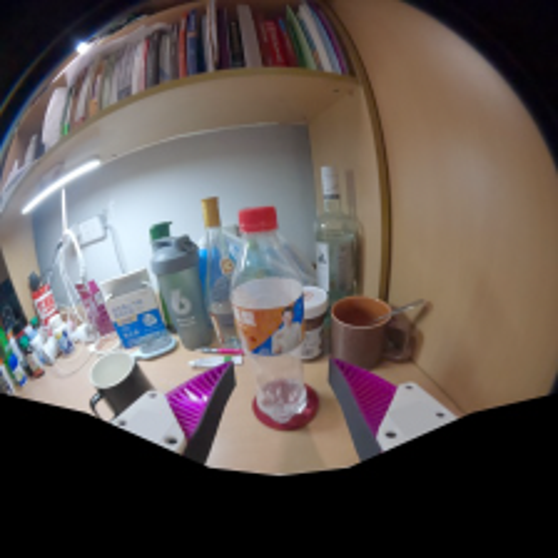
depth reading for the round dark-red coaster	9 inches.
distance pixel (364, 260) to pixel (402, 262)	3 inches.
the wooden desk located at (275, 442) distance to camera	8 inches.
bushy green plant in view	No.
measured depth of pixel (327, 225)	15 inches.
